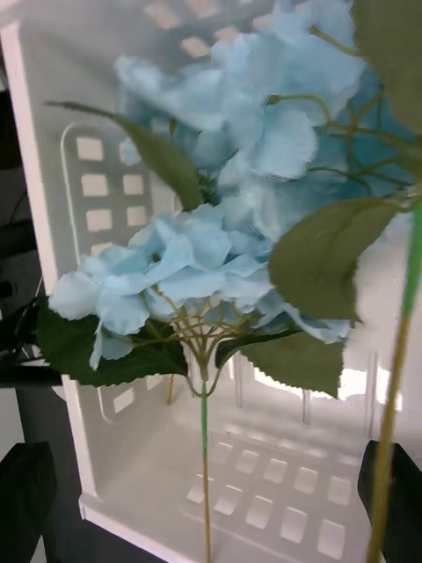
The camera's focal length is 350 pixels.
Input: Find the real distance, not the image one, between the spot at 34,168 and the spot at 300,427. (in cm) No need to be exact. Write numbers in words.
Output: twenty-eight centimetres
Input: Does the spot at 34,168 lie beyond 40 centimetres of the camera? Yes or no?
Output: no
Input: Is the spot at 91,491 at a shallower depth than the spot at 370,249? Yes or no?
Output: no
